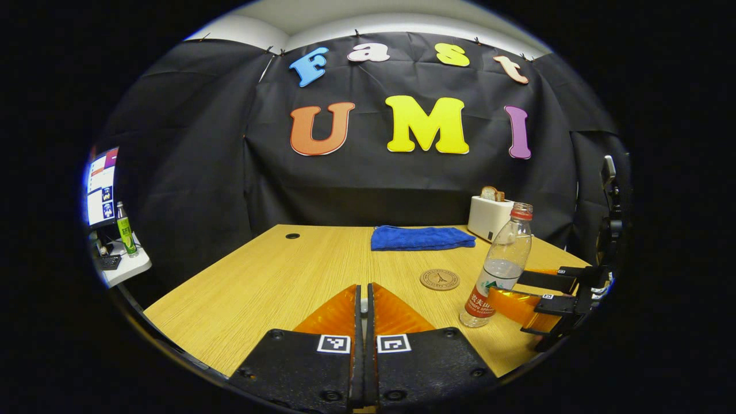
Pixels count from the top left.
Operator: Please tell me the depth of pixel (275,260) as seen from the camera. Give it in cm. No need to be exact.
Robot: 43cm
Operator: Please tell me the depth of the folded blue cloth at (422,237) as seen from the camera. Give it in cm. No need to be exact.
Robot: 55cm
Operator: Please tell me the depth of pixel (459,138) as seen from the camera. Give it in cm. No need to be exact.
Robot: 63cm
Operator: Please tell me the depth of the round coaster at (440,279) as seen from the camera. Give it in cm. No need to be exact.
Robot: 35cm
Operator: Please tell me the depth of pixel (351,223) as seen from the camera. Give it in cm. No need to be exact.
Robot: 77cm
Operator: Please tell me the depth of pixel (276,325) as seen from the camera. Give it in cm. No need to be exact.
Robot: 21cm
